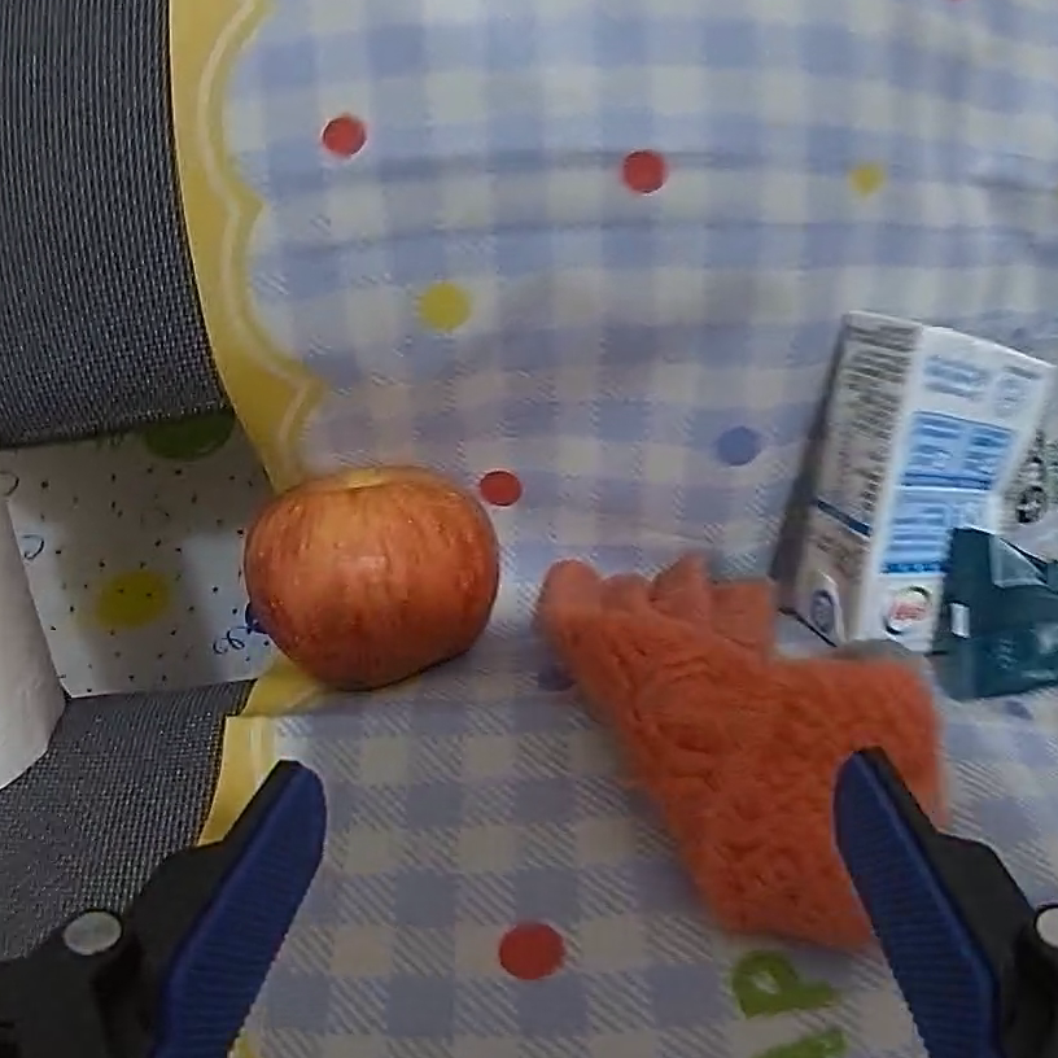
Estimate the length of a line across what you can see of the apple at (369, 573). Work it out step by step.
Physical size ≈ 8.2 cm
Edge pixels: (250, 613), (496, 531)
Size in the image = sqrt((496 - 250)^2 + (613 - 531)^2) = 259 px
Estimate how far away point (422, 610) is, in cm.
23.2
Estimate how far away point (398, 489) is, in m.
0.24
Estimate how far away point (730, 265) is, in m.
0.22
